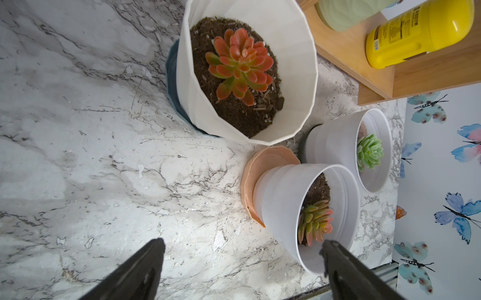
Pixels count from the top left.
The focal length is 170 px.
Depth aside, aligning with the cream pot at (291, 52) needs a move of fifty-six millimetres right and ninety-seven millimetres up.
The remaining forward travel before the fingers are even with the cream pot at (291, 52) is one hundred sixty-one millimetres.
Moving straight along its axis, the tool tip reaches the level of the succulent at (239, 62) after one hundred seven millimetres.
